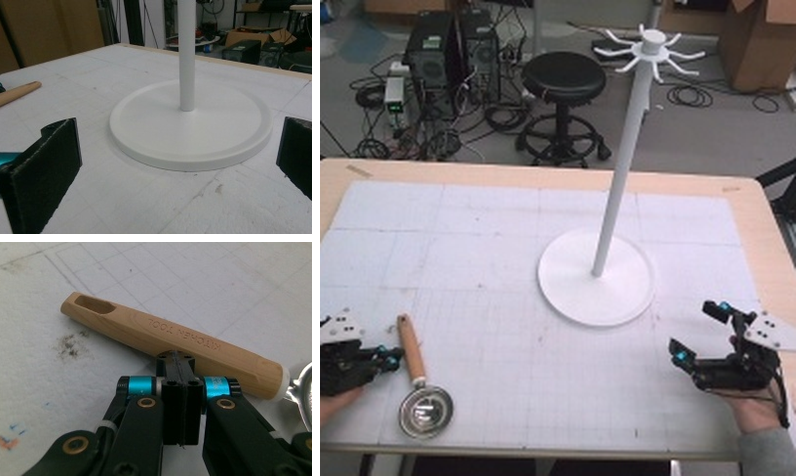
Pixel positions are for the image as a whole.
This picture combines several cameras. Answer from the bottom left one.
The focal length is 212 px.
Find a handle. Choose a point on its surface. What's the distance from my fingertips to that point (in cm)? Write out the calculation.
Where the fingertips would meet: pixel (170, 373), depth: about 11.4 cm
Handle: pixel (166, 340), depth: about 9.5 cm
Forward = object depth - fingertip depth = 9.5 - 11.4 = -1.9 cm
Right of the fingertips: about -0.4 cm
Down from the fingertips: about -1.6 cm
Distance = sqrt(forward^2 + right^2 + down^2) = sqrt((-1.9)^2 + (-0.4)^2 + (-1.6)^2) = 2.5 cm
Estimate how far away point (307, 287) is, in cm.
16.9
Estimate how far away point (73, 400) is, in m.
0.10
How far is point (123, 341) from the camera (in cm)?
11.7
